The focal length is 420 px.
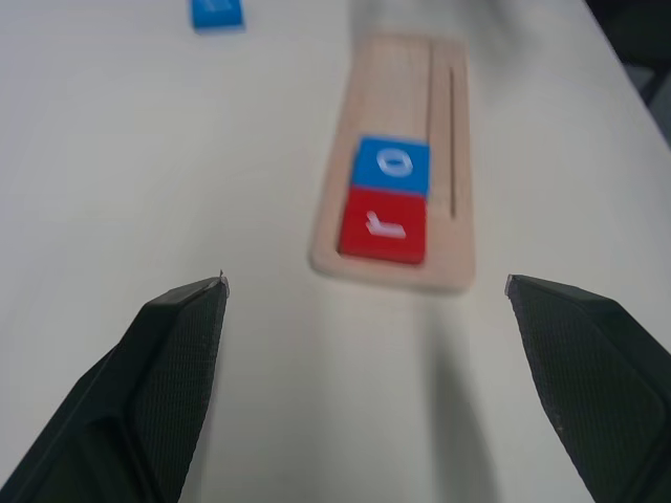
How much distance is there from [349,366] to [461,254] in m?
0.06

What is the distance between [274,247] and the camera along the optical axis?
0.498ft

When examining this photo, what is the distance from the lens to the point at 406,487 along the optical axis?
11.2cm

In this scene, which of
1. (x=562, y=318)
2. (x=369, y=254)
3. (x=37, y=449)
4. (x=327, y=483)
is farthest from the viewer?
(x=369, y=254)

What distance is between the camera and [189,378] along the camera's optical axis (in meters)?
0.08

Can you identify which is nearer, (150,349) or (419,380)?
(150,349)

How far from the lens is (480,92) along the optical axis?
212 mm

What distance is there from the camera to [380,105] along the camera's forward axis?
7.77 inches

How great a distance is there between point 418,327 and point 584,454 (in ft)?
0.22

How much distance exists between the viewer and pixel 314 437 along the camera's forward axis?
0.12 meters

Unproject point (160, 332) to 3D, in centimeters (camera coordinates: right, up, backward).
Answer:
(-3.0, -1.3, -7.0)

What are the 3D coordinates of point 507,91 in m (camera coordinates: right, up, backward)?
(0.090, 0.086, -0.213)

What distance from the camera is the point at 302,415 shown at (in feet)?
0.39

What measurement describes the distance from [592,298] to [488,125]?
0.14m

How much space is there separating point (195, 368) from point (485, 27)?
0.26 m

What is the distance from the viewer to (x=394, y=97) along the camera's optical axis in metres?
0.20

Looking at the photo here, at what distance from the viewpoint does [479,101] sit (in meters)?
0.21

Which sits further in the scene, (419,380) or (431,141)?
(431,141)

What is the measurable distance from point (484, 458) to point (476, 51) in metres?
0.21

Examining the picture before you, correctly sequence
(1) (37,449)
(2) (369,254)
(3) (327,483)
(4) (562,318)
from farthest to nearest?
(2) (369,254)
(3) (327,483)
(4) (562,318)
(1) (37,449)

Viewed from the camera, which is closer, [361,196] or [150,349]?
[150,349]

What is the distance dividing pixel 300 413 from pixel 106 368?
69 millimetres

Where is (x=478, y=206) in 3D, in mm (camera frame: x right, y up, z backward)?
(58, 19, -167)
